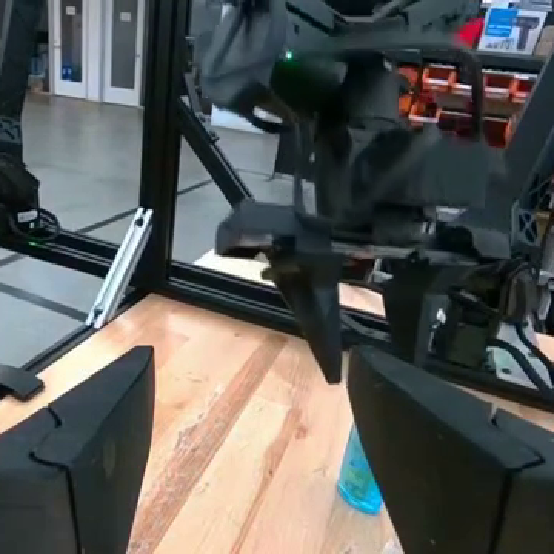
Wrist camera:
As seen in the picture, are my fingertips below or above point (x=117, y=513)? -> above
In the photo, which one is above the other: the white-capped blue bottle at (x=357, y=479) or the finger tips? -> the finger tips
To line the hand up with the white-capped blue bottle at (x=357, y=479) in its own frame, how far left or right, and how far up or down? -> right 101 millimeters / down 211 millimeters
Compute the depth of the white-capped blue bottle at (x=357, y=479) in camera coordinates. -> 365 millimeters
